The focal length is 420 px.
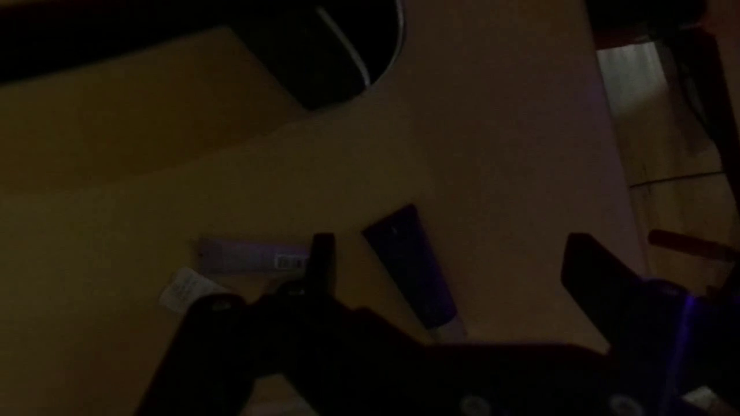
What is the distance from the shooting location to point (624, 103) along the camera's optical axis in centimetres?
134.5

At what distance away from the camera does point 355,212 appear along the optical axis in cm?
33.7

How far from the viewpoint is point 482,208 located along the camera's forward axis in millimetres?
357

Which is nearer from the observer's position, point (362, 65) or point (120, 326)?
point (362, 65)

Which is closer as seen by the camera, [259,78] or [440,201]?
[259,78]

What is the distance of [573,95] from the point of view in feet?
1.168

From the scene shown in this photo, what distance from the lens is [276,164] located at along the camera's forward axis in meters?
0.320

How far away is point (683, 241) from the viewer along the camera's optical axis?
0.516 m

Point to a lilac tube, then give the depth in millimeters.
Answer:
[248,256], 322 millimeters

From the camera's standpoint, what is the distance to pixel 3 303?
0.304 meters

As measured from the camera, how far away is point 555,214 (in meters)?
0.370

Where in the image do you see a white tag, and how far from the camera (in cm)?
[189, 289], 32.1 cm

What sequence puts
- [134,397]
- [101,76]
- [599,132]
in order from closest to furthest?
[101,76], [134,397], [599,132]

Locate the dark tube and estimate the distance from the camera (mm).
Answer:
(410, 266), 345 mm

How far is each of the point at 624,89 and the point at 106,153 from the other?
1469 millimetres

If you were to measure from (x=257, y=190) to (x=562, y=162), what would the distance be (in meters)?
0.254

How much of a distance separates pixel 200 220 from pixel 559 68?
1.018 feet

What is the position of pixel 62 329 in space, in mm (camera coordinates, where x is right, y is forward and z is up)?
(-229, 313, -89)

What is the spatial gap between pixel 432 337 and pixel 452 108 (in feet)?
0.632

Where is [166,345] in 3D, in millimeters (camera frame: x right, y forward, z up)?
(-159, 326, -105)
